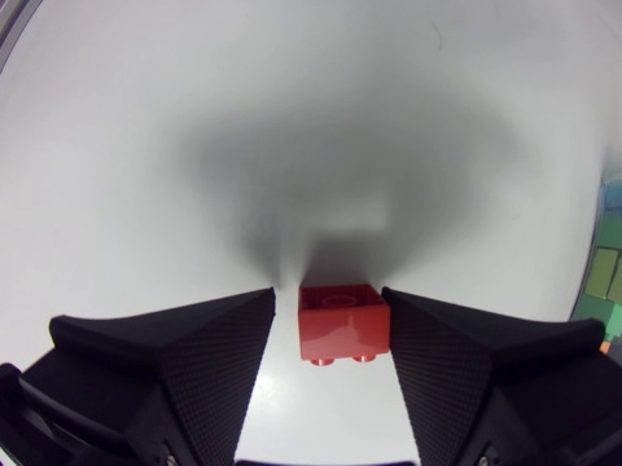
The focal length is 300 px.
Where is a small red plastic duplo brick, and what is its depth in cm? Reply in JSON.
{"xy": [342, 329], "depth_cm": 10.5}
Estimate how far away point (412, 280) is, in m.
0.129
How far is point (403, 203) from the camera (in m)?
0.128
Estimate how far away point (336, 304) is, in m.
0.112
